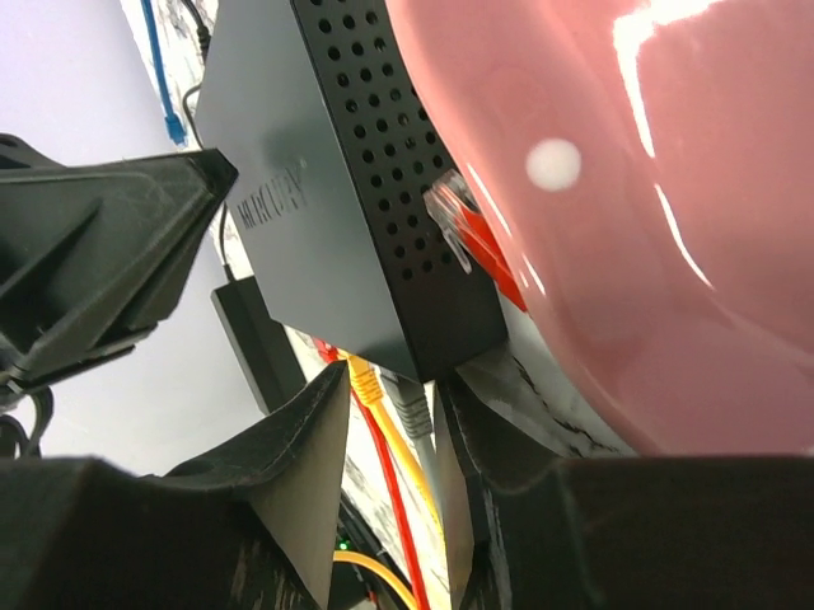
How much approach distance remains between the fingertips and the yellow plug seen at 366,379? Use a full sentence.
The yellow plug seen at 366,379 lies ahead of the gripper tips, along the gripper axis, by 2.0 centimetres.
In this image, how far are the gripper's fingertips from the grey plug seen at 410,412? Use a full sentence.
The grey plug seen at 410,412 sits 1.4 centimetres from the gripper's fingertips.
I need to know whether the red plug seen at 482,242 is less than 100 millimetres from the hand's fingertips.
Yes
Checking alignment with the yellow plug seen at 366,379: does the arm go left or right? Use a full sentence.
To line up with the yellow plug seen at 366,379, the gripper must shift left.
